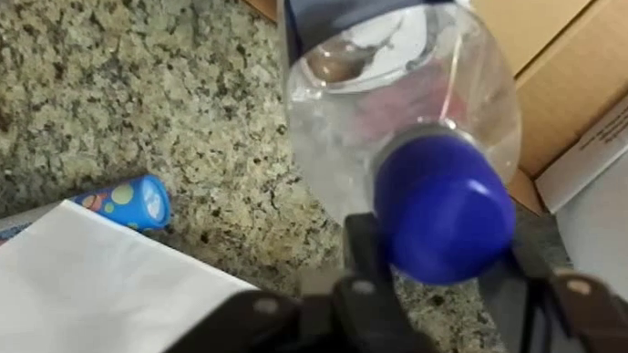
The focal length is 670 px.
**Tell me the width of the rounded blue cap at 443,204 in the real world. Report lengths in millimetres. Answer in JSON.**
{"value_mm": 29}

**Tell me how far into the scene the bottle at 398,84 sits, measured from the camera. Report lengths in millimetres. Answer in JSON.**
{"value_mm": 185}

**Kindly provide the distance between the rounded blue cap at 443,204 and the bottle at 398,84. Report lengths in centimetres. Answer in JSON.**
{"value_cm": 5}

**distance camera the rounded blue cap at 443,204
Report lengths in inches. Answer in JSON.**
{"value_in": 6}

